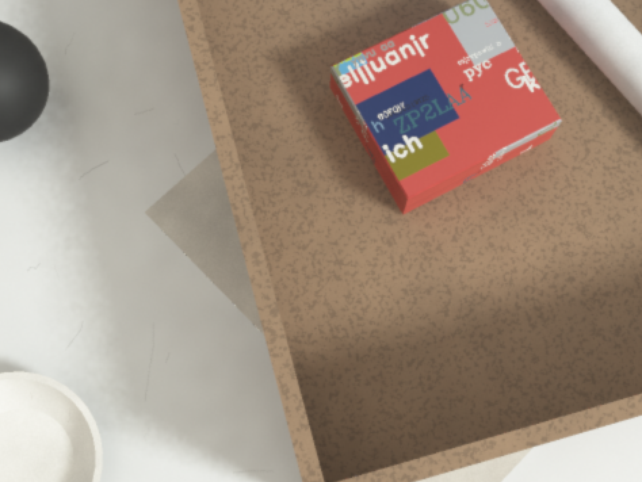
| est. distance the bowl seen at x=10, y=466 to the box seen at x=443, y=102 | 25 centimetres. |
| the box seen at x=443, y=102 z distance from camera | 43 centimetres. |
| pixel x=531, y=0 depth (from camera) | 47 centimetres. |
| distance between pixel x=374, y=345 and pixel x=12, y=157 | 20 centimetres. |
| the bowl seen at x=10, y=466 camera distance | 41 centimetres. |
